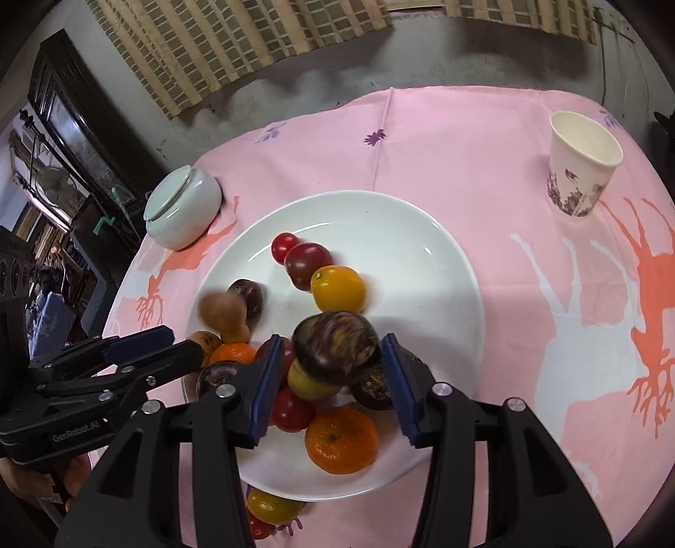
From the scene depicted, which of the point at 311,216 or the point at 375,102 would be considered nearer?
the point at 311,216

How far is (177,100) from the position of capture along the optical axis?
0.717 metres

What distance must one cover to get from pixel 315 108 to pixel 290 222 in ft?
2.548

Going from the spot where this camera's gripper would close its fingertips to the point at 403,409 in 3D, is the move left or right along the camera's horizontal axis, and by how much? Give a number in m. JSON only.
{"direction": "right", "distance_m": 0.022}

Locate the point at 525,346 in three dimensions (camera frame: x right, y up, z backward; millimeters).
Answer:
(133, -49, -140)

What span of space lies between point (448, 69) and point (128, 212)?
1.714 m

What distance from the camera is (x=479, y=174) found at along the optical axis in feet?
0.710

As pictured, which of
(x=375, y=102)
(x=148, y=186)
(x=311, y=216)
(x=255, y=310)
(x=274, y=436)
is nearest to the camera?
(x=274, y=436)

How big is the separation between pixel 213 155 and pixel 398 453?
604 mm

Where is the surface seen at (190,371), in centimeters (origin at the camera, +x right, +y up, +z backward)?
(-8.3, -5.5, -12.5)

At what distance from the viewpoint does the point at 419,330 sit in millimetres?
174

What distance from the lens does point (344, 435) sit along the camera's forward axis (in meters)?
0.126

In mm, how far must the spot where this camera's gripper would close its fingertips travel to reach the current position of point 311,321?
23

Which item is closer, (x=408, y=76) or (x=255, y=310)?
(x=255, y=310)

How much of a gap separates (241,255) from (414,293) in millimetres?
175

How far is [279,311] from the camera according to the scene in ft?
0.749

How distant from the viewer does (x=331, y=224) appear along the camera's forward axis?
241 mm

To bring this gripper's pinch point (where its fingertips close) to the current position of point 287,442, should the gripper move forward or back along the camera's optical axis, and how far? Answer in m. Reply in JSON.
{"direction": "forward", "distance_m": 0.035}

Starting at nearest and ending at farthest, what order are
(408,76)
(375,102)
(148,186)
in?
(375,102) → (408,76) → (148,186)

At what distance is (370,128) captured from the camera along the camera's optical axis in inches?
12.16

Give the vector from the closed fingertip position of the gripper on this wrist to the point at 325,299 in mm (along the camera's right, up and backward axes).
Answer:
(-7, 20, -48)

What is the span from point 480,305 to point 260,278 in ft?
0.651

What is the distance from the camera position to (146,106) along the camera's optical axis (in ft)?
2.573

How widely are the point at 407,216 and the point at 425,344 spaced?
10.0 cm

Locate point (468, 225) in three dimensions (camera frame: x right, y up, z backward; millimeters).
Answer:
(116, 44, -201)

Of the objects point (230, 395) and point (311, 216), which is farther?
point (311, 216)

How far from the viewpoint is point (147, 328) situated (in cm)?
29.8
